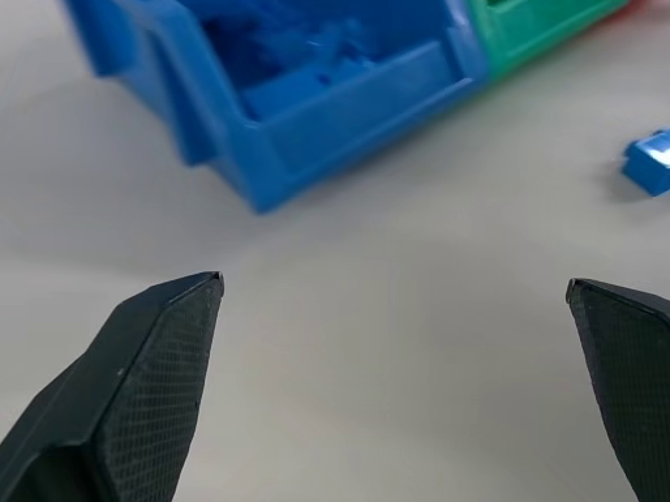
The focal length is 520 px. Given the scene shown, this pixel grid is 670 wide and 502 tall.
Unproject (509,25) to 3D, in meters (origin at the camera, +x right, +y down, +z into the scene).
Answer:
(0.075, -0.098, 0.219)

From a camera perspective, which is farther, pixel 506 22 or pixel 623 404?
pixel 506 22

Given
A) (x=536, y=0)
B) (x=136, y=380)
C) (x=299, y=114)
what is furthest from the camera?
(x=536, y=0)

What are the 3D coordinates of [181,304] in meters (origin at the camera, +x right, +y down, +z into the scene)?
(-0.024, 0.008, 0.081)

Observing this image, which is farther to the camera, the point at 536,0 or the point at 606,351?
the point at 536,0

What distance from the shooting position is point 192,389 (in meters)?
0.084

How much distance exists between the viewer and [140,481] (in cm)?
6.6

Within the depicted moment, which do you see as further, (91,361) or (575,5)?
(575,5)

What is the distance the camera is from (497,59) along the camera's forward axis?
0.706ft

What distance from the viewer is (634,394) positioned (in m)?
0.076

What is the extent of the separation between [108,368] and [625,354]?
76mm

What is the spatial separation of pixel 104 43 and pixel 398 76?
151 millimetres

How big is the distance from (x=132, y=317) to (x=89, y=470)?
0.022 metres

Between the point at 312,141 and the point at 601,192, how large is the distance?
120 millimetres

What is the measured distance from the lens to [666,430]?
0.222 ft

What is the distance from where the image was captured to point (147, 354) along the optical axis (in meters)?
0.068

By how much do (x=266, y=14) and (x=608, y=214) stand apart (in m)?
0.196

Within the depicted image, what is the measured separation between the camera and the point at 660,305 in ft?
0.250

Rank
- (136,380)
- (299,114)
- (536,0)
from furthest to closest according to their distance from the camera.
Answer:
(536,0) > (299,114) > (136,380)

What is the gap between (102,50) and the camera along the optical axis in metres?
0.255

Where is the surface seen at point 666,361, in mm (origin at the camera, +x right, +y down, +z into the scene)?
(46, 16, 69)

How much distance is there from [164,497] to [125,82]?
0.241 metres

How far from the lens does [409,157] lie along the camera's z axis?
22.1 centimetres
